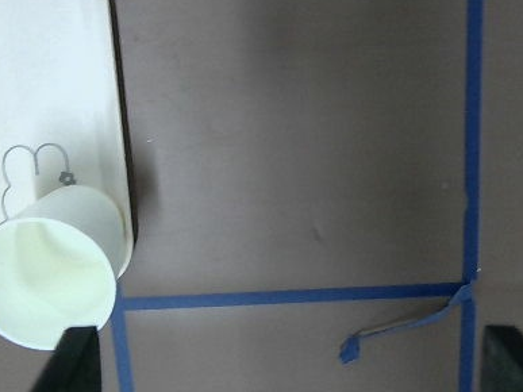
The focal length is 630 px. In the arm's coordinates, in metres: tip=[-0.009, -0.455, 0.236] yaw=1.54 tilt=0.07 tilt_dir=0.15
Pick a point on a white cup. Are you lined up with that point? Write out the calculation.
White cup: at (45, 269)
Going straight down, the gripper lands at: (265, 135)
Error right in the image: about -0.143 m
Error up in the image: about -0.081 m
Image right, in the arm's axes = (cos(yaw), sin(yaw)) = (cos(1.54), sin(1.54)) = (0.031, 1.000)
Image up, in the arm's axes = (-sin(yaw), cos(yaw)) = (-1.000, 0.031)
Move = error right * image right + error up * image up = -0.143 * (0.031, 1.000) + (-0.081) * (-1.000, 0.031) = (0.077, -0.146) m
Goal = tip + move = (-0.009, -0.455) + (0.077, -0.146) = (0.068, -0.601) m
Distance to move = sqrt(0.077^2 + (-0.146)^2) = 0.165 m
Lined up (within 0.02 m)? 0.165 >= 0.02, so no
